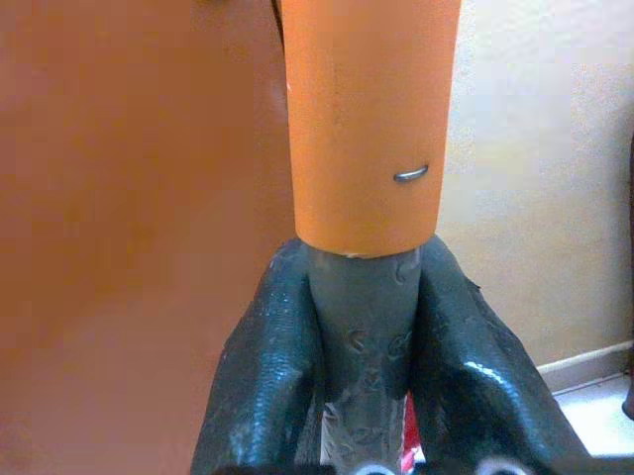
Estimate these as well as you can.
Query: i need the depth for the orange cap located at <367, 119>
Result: Around 54 millimetres
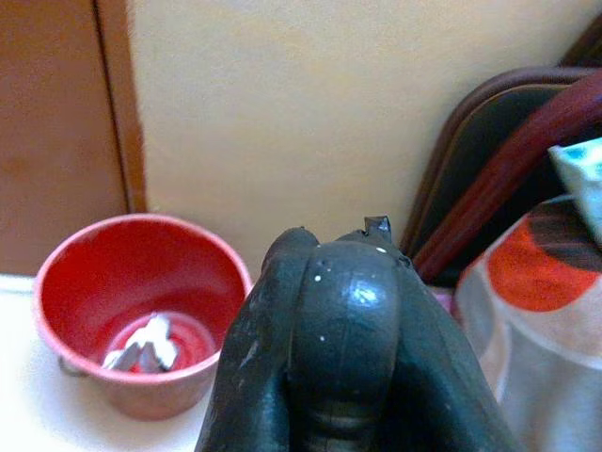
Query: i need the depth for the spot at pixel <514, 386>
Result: Around 423 millimetres
